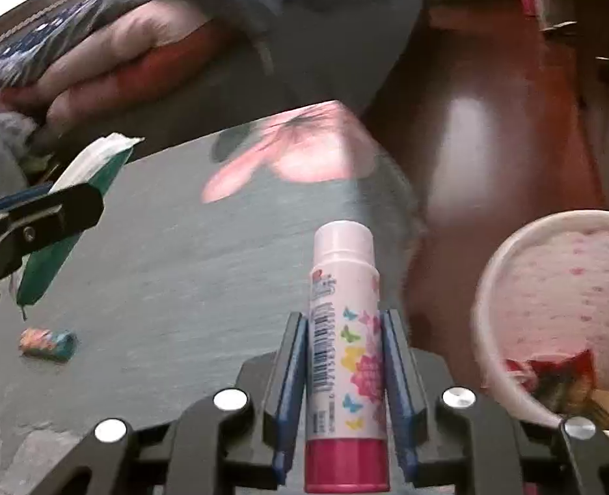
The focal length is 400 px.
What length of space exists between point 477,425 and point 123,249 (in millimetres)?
352

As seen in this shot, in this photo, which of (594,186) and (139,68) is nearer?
(139,68)

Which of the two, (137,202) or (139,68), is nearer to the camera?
(137,202)

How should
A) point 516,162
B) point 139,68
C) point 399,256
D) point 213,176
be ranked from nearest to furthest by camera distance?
point 213,176 → point 399,256 → point 139,68 → point 516,162

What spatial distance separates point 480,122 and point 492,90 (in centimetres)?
24.4

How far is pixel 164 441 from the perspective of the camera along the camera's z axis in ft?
0.235

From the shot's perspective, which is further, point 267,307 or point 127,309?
point 127,309

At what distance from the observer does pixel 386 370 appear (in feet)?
0.318

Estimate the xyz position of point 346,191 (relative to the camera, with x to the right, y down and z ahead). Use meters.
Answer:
(0.032, -0.044, 0.308)

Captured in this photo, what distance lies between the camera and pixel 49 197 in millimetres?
129

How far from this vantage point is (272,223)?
0.307 m

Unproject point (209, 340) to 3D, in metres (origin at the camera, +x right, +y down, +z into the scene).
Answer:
(-0.061, 0.059, 0.246)

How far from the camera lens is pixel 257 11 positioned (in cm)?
54.7

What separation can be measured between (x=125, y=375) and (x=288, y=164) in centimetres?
22.7

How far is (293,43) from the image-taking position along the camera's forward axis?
0.736 metres

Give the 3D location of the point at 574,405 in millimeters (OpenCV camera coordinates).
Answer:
(311, 195, 369)

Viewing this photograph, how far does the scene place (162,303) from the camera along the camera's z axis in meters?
0.284

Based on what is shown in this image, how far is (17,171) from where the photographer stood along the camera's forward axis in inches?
29.55

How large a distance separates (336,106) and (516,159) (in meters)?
0.877

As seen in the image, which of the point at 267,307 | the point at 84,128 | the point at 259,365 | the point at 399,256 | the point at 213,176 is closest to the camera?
the point at 259,365

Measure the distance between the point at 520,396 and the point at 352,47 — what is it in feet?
3.259

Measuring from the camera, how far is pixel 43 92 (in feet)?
2.660

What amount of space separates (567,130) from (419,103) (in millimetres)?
576
